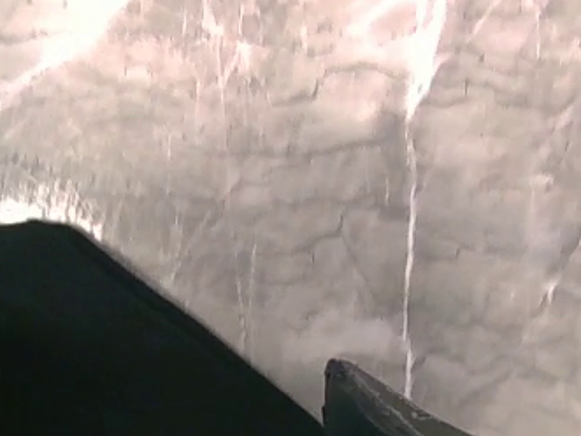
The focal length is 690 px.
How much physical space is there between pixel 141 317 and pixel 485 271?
80 millimetres

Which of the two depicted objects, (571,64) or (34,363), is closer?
(34,363)

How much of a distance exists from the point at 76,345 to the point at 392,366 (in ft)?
0.239

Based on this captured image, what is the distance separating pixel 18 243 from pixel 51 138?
0.024m

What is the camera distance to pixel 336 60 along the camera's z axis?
161mm

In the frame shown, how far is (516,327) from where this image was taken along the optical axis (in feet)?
0.550

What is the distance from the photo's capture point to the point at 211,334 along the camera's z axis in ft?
0.503

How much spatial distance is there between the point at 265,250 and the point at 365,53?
0.049m

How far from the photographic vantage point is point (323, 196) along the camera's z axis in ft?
0.524

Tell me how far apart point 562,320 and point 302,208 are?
0.220 ft

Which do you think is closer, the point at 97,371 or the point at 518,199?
the point at 97,371

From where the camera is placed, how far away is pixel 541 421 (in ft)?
0.552

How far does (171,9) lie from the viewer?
154 mm

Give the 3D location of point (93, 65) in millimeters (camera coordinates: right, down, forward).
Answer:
(-43, -33, 151)

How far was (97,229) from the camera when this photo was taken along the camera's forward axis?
150 mm

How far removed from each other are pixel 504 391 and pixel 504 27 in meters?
0.083

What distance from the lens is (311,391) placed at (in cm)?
15.8

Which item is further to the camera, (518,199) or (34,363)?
(518,199)

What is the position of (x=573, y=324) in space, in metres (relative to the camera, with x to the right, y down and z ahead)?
(0.066, 0.025, 0.170)

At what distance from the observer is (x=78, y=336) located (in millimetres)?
147

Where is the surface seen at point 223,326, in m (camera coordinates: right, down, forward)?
(-0.015, 0.025, 0.154)
